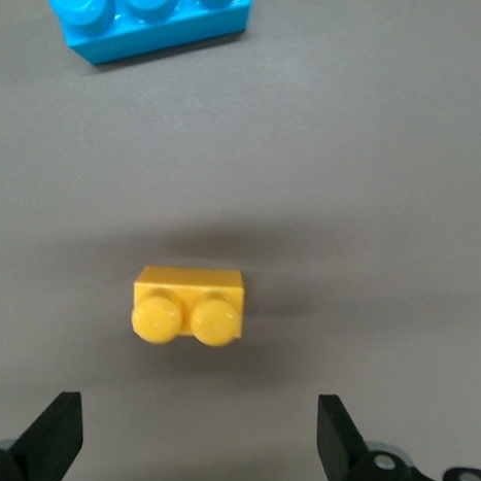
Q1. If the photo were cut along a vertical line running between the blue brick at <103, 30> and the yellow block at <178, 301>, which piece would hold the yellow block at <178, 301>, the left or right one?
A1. right

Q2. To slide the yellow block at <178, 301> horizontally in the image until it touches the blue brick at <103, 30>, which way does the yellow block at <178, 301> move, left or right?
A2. left

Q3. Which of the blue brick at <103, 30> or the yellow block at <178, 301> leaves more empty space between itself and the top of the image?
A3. the yellow block

